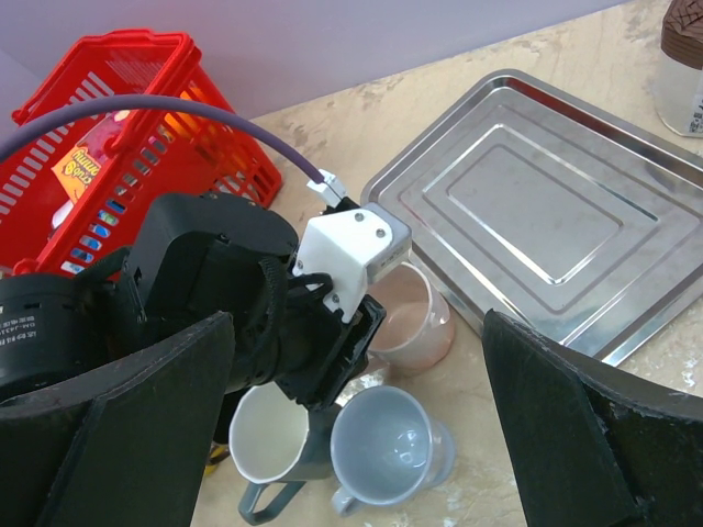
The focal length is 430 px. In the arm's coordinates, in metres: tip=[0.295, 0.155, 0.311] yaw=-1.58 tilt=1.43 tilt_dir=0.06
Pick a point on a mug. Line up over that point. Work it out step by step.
Mug: at (393, 452)
Spot straight below the gripper: (516, 444)
Gap right in the image ≈ -0.102 m
Gap up in the image ≈ -0.003 m
Image right, in the arm's axes = (cos(yaw), sin(yaw)) = (cos(-1.58), sin(-1.58)) = (-0.009, -1.000)
Image up, in the arm's axes = (-sin(yaw), cos(yaw)) = (1.000, -0.009)
Move = gap right * image right + gap up * image up = -0.102 * (-0.009, -1.000) + (-0.003) * (1.000, -0.009) = (-0.002, 0.102) m
Target = tip + move = (0.295, 0.155) + (-0.002, 0.102) = (0.293, 0.257) m
Distance to move = sqrt((-0.002)^2 + 0.102^2) = 0.102 m
Lined up before the move (within 0.02 m)? 0.102 >= 0.02, so no
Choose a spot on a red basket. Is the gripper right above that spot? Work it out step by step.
Red basket: at (167, 153)
Spot straight below the gripper: (516, 444)
Gap right in the image ≈ -0.289 m
Gap up in the image ≈ 0.300 m
Image right, in the arm's axes = (cos(yaw), sin(yaw)) = (cos(-1.58), sin(-1.58)) = (-0.009, -1.000)
Image up, in the arm's axes = (-sin(yaw), cos(yaw)) = (1.000, -0.009)
Move = gap right * image right + gap up * image up = -0.289 * (-0.009, -1.000) + 0.300 * (1.000, -0.009) = (0.303, 0.286) m
Target = tip + move = (0.295, 0.155) + (0.303, 0.286) = (0.598, 0.441) m
Distance to move = sqrt(0.303^2 + 0.286^2) = 0.417 m
Lined up (within 0.02 m)? 0.417 >= 0.02, so no
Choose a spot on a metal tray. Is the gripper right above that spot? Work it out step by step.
Metal tray: at (553, 214)
Spot straight below the gripper: (516, 444)
Gap right in the image ≈ 0.077 m
Gap up in the image ≈ 0.215 m
Image right, in the arm's axes = (cos(yaw), sin(yaw)) = (cos(-1.58), sin(-1.58)) = (-0.009, -1.000)
Image up, in the arm's axes = (-sin(yaw), cos(yaw)) = (1.000, -0.009)
Move = gap right * image right + gap up * image up = 0.077 * (-0.009, -1.000) + 0.215 * (1.000, -0.009) = (0.214, -0.079) m
Target = tip + move = (0.295, 0.155) + (0.214, -0.079) = (0.509, 0.076) m
Distance to move = sqrt(0.214^2 + (-0.079)^2) = 0.228 m
Lined up (within 0.02 m)? 0.228 >= 0.02, so no
